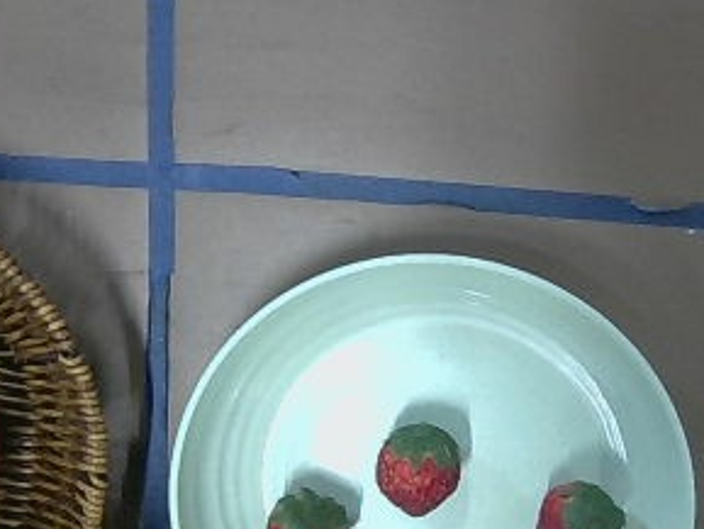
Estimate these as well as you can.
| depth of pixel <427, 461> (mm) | 410 |
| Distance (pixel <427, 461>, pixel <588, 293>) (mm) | 87 |
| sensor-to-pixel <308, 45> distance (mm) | 416 |
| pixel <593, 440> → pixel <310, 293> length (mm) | 120 |
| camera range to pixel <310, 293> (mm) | 412 |
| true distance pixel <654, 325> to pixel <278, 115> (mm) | 159 |
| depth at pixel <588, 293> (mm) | 421 |
